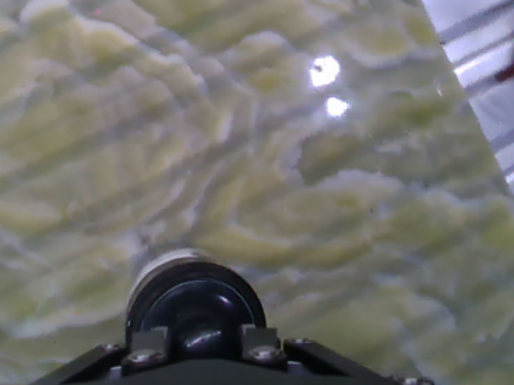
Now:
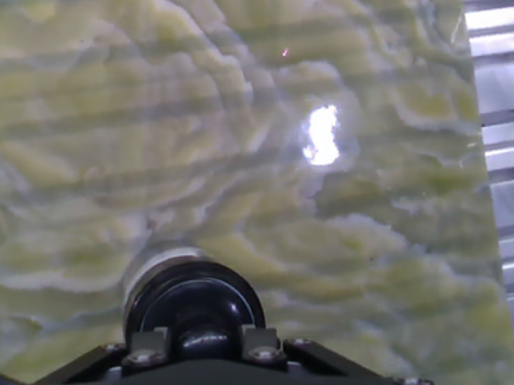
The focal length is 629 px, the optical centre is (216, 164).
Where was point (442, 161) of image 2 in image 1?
[413, 92]
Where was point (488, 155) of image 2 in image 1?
[458, 72]
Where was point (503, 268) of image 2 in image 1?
[508, 180]
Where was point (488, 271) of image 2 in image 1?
[493, 188]
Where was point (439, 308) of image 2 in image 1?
[453, 238]
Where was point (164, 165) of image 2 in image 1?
[139, 179]
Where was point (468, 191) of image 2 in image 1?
[449, 114]
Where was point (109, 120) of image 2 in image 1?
[74, 152]
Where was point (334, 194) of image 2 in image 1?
[316, 157]
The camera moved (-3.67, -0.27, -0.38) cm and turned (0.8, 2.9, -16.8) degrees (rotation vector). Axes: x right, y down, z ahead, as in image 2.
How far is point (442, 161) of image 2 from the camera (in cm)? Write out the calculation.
In image 1: (413, 92)
Lens distortion: small
With the camera's turn undone = (413, 92) rotated by (-0.8, -2.9, 16.8) degrees = (390, 156)
Disparity in x = 390 - 442 = -52 px
Pixels from centre = 390 - 216 = 174 px
Depth = (focal length * move right - pixels from centre * move ahead) / disparity = (629 * (-3.67) - 174 * (-0.38)) / (-52) = (-2308.43 - (-66.12)) / (-52) = -2242.31 / (-52) = 43.1 cm
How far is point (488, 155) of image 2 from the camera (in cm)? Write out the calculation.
In image 1: (458, 72)
Lens distortion: small
With the camera's turn undone = (458, 72) rotated by (-0.8, -2.9, 16.8) degrees = (437, 150)
Disparity in x = 437 - 488 = -51 px
Pixels from centre = 437 - 216 = 221 px
Depth = (focal length * move right - pixels from centre * move ahead) / disparity = (629 * (-3.67) - 221 * (-0.38)) / (-51) = (-2308.43 - (-83.98)) / (-51) = -2224.45 / (-51) = 43.6 cm
